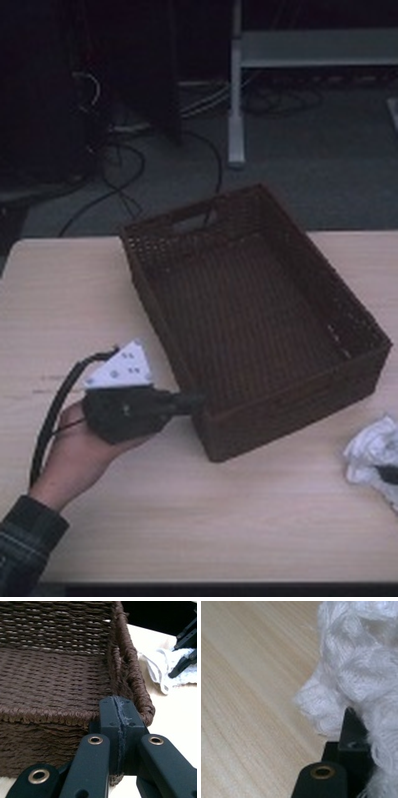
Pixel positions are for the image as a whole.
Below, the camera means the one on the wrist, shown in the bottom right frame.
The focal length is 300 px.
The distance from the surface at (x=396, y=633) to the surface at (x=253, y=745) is 8.1cm.
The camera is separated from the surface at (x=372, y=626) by 8.1cm.
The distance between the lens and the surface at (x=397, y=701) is 7.5cm.
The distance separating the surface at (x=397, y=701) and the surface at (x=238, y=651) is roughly 11.1cm.
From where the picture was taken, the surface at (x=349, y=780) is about 7.5cm away.
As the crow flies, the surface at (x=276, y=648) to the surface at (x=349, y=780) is 10.2cm.
